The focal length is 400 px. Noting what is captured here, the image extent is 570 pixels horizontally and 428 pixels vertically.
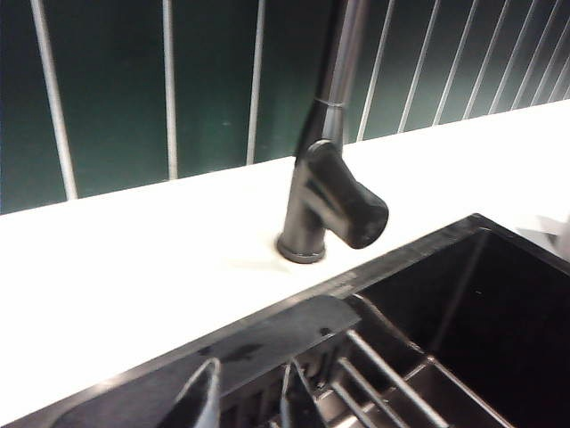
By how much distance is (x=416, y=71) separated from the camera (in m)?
0.483

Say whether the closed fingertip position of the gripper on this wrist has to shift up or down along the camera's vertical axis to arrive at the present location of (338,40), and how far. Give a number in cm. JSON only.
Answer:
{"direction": "up", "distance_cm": 15.7}

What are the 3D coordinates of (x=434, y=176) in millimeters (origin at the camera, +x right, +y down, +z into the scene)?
(197, -53, 564)

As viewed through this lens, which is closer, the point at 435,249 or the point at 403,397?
the point at 403,397

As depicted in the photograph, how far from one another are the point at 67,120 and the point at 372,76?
0.993ft

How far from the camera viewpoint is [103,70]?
271 mm

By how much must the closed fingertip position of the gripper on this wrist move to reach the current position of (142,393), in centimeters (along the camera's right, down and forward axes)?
(-7.7, 6.5, 13.9)

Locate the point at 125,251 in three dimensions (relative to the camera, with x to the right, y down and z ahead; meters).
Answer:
(-0.139, 0.030, 0.336)

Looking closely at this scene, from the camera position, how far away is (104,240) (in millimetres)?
320

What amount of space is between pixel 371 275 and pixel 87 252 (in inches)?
9.25

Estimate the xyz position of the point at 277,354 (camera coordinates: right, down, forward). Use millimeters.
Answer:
(-10, 93, 270)

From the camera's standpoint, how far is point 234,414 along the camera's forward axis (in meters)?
0.264

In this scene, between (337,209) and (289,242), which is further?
(289,242)

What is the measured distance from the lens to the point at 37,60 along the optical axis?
0.802 feet

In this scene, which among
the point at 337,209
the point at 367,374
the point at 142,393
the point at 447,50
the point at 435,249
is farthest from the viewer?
the point at 447,50

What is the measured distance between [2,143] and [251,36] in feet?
0.630

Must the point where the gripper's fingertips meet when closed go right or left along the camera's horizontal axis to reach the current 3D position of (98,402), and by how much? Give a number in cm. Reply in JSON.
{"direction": "left", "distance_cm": 9.9}

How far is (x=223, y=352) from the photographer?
265 mm

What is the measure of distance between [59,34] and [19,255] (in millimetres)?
152

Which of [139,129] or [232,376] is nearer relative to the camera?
[232,376]

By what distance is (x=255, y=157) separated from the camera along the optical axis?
1.279ft

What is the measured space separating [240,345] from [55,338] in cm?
11.9

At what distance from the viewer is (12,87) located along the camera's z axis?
0.799 feet

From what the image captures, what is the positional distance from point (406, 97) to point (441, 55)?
2.63 inches

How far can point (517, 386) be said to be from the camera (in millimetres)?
465

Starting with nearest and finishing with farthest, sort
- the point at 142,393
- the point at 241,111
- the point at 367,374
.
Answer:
the point at 142,393 → the point at 367,374 → the point at 241,111

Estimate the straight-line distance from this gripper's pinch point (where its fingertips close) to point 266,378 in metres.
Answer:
0.181
